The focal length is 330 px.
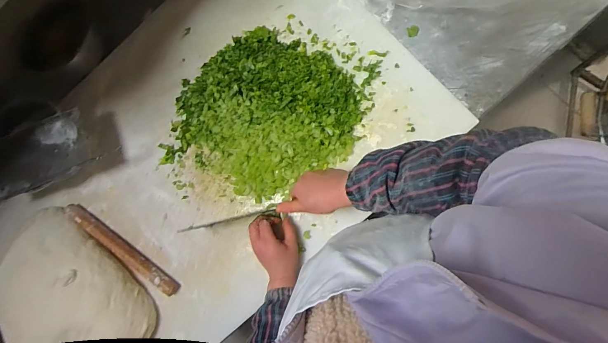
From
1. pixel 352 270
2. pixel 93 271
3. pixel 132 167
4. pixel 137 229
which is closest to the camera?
pixel 352 270

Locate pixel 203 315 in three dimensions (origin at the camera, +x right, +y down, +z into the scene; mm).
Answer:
(-186, 267, 612)

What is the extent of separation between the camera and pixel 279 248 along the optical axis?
57.8 centimetres

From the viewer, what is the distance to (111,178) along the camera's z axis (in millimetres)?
714

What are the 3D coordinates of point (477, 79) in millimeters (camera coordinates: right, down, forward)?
(321, -170, 609)

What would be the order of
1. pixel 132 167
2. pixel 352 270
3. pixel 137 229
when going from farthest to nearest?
pixel 132 167 → pixel 137 229 → pixel 352 270

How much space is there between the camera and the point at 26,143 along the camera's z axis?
1.885ft

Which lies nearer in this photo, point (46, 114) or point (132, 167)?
point (46, 114)

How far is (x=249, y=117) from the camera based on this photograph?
621 millimetres

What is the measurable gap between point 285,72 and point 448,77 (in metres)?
0.308

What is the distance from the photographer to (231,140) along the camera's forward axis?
64.5 cm

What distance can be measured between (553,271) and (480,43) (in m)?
0.593

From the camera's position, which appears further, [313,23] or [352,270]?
[313,23]

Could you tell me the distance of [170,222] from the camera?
0.647m

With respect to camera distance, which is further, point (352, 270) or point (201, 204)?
point (201, 204)

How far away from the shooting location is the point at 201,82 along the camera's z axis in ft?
2.088

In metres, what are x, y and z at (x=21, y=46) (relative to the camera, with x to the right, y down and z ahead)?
(-0.512, -0.227, 0.598)

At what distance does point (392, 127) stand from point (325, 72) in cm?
16.4

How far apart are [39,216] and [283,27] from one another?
60.7 centimetres

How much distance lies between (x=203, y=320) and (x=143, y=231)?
208mm

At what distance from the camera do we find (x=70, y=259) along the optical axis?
594mm

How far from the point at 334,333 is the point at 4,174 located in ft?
2.117

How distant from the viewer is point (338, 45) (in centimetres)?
64.8
